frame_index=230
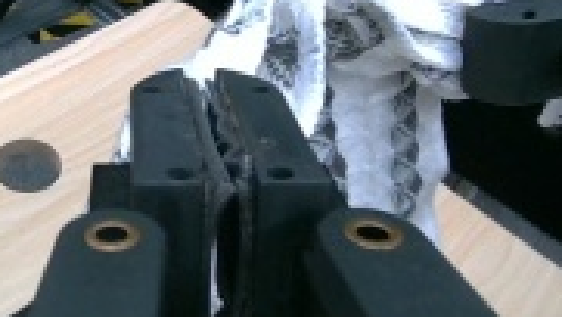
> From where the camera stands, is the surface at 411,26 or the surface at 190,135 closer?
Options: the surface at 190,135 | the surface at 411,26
the surface at 190,135
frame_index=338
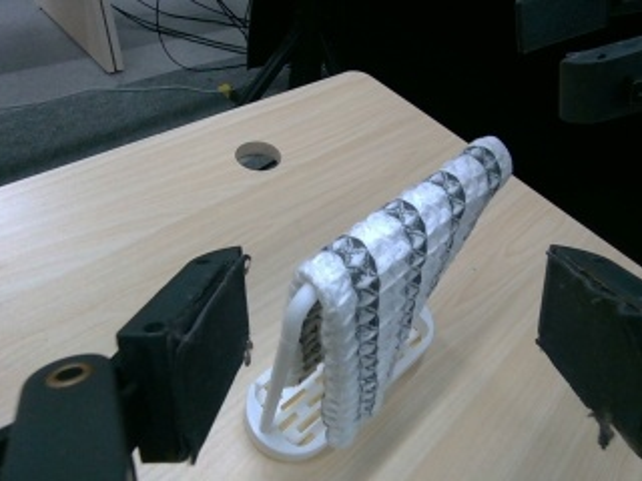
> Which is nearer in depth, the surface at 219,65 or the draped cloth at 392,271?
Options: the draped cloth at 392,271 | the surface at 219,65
the draped cloth at 392,271
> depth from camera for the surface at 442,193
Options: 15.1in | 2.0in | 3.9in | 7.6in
7.6in
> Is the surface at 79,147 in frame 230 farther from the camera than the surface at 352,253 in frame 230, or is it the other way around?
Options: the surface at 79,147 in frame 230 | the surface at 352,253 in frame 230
the surface at 79,147 in frame 230
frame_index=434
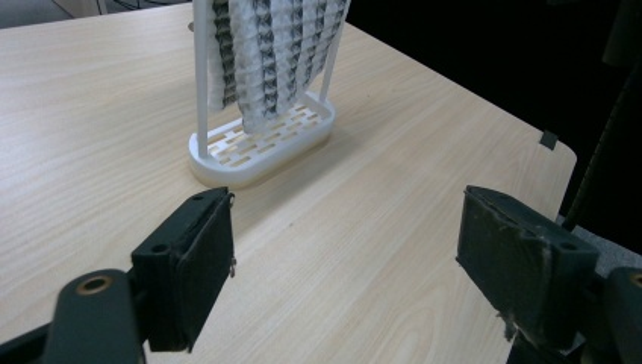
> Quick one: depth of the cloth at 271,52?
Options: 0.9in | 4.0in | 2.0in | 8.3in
8.3in
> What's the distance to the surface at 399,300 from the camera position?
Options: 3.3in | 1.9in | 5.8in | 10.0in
10.0in
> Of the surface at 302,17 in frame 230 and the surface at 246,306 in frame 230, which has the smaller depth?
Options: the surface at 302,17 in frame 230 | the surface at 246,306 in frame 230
the surface at 246,306 in frame 230
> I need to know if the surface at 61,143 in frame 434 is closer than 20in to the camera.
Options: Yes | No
Yes
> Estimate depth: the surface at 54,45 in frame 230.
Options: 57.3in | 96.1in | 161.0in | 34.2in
57.3in
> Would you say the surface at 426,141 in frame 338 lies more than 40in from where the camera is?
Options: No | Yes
No
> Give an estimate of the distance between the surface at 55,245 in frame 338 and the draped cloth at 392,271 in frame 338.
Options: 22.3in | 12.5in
12.5in
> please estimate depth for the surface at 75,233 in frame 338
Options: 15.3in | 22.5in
15.3in
